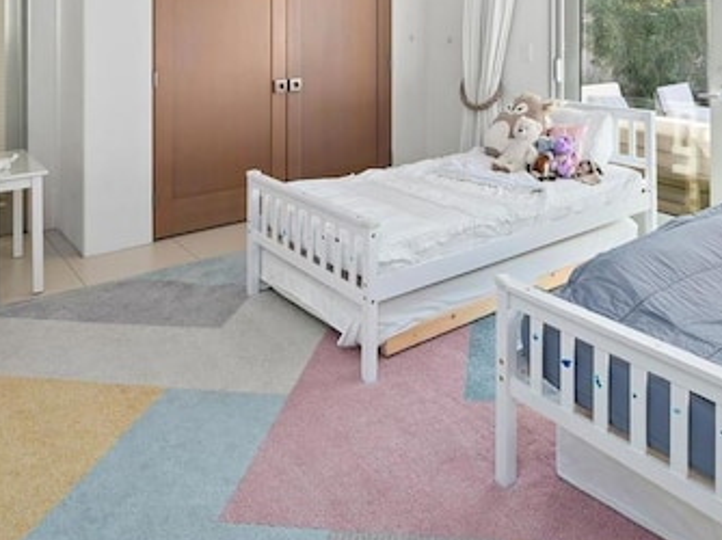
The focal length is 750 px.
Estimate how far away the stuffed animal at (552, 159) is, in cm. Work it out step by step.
Endpoints: (554, 133), (554, 179)
Actual span ~ 25.6 cm
Span in the image = 179 - 133 = 46 px
Depth = focal length * actual span / span in the image = 750 * 25.6 / 46 = 417.4 cm
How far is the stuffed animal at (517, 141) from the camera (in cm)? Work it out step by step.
Endpoints: (536, 120), (508, 172)
Actual span ~ 33.5 cm
Span in the image = sqrt((536 - 508)**2 + (172 - 120)**2) = 59 px
Depth = focal length * actual span / span in the image = 750 * 33.5 / 59 = 425.8 cm
